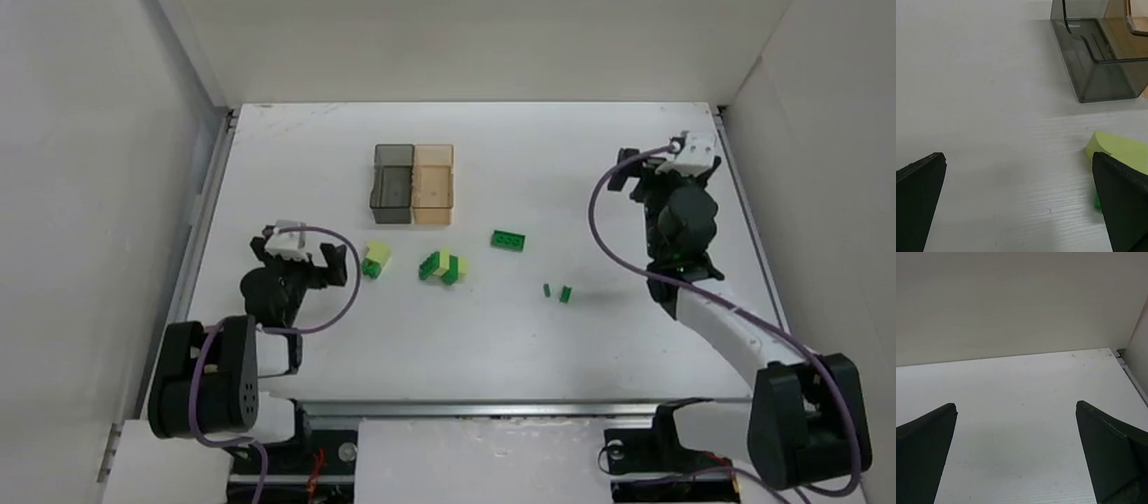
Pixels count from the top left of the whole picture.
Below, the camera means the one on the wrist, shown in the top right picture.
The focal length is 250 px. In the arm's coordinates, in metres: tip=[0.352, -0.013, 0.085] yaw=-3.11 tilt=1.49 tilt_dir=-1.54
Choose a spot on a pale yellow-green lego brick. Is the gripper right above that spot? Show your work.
Pale yellow-green lego brick: pixel (1120, 152)
Going straight down, the gripper lands at: (1013, 199)
Offset right in the picture ≈ 0.087 m
Offset up in the picture ≈ 0.031 m
Picture right, in the arm's axes = (cos(yaw), sin(yaw)) = (cos(-3.11), sin(-3.11)) = (-1.000, -0.032)
Picture up, in the arm's axes = (-sin(yaw), cos(yaw)) = (0.032, -1.000)
Move = offset right * picture right + offset up * picture up = 0.087 * (-1.000, -0.032) + 0.031 * (0.032, -1.000) = (-0.086, -0.034) m
Target = tip + move = (0.352, -0.013) + (-0.086, -0.034) = (0.266, -0.047) m
Distance to move = sqrt((-0.086)^2 + (-0.034)^2) = 0.092 m
Lined up (within 0.02 m)? 0.092 >= 0.02, so no
